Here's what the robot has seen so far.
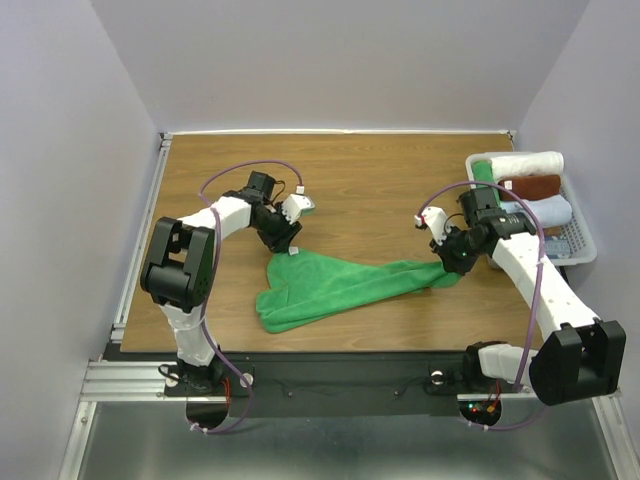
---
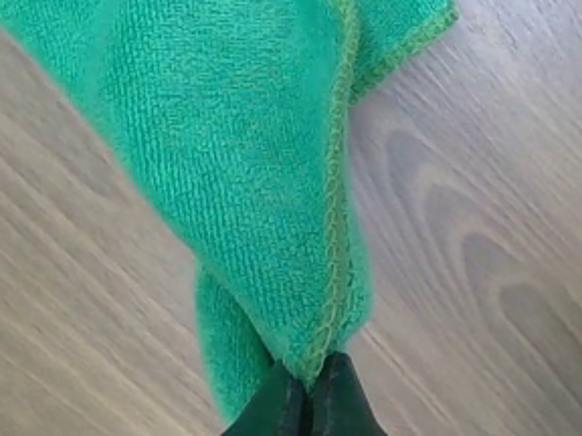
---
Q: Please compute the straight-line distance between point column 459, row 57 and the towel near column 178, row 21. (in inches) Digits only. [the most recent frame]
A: 3.2
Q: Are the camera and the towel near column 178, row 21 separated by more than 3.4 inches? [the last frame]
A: yes
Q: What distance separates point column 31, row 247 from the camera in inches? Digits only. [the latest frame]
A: 10.0
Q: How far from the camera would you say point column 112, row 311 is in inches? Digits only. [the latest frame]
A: 10.3
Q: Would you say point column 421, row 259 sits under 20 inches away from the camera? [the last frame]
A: yes
